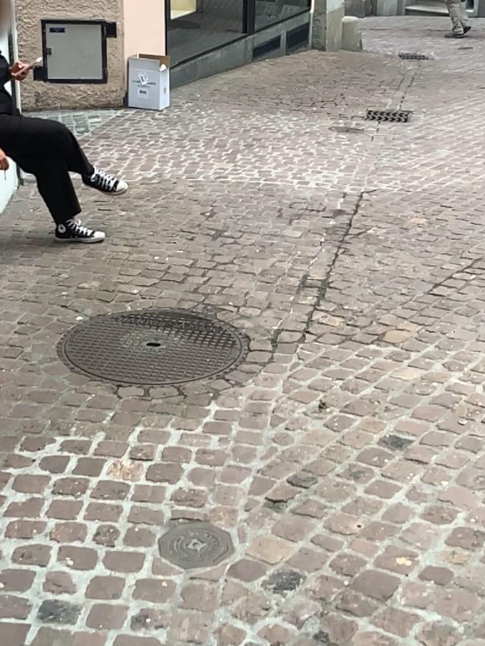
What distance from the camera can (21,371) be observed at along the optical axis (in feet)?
12.2

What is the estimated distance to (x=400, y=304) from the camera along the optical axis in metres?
4.33

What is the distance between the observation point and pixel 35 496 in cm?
293

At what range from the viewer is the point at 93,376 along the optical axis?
3.71 meters

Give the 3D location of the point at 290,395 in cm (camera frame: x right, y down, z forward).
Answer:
(16, 25, 357)

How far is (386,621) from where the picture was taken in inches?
95.5

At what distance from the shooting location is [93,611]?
2.49 m

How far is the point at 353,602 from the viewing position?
8.22ft

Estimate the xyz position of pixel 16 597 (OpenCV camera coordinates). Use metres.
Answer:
(-0.54, 0.65, 2.52)

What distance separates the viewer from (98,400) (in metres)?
3.53

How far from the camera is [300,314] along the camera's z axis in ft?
14.0
